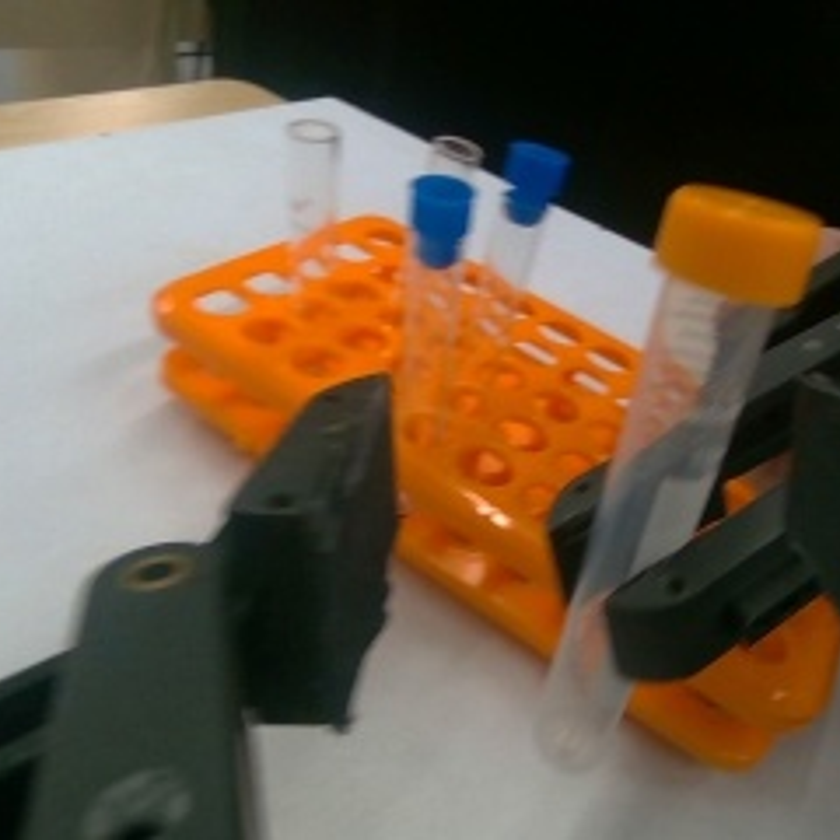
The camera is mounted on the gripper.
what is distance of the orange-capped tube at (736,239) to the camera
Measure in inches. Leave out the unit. 4
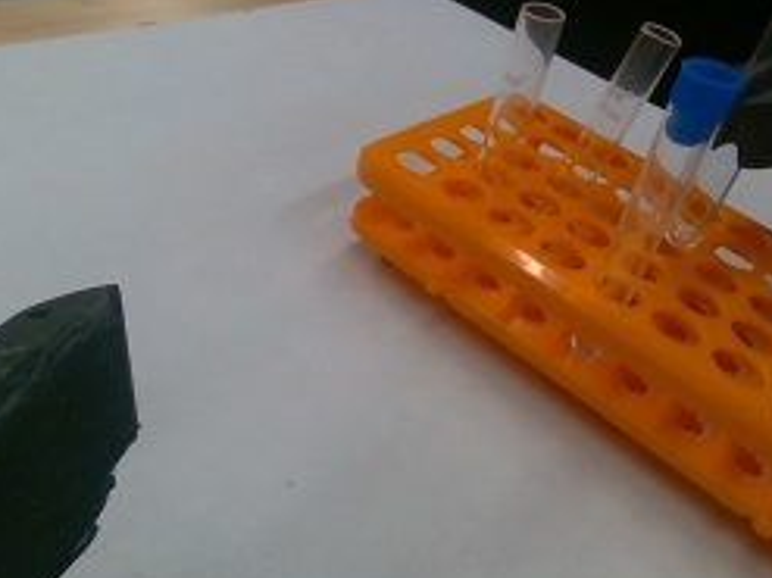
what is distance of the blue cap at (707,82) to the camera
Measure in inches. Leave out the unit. 7
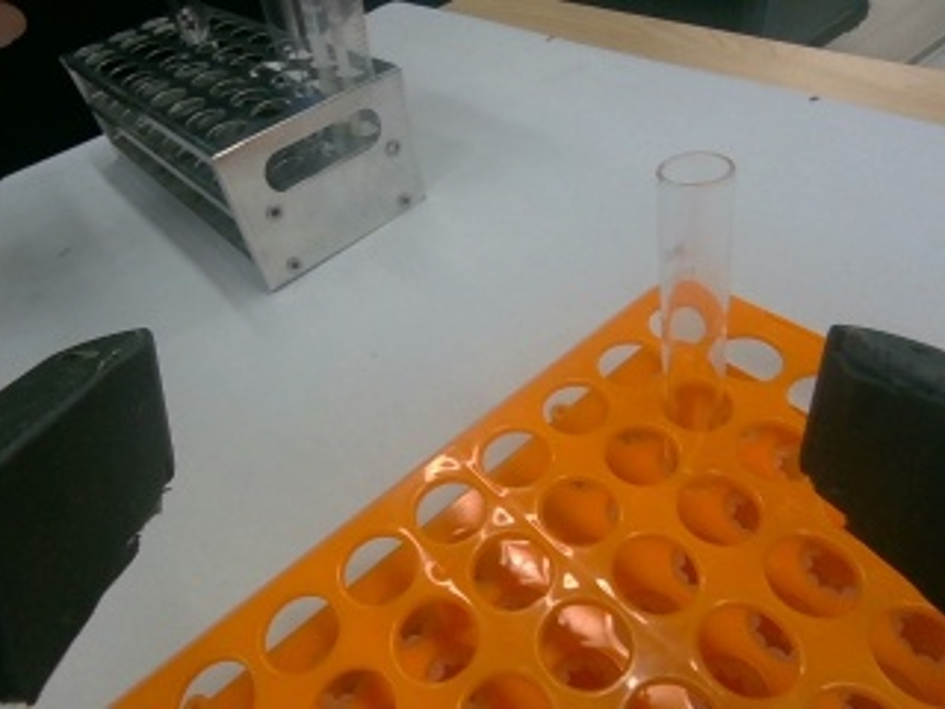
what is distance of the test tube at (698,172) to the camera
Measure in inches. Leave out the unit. 5
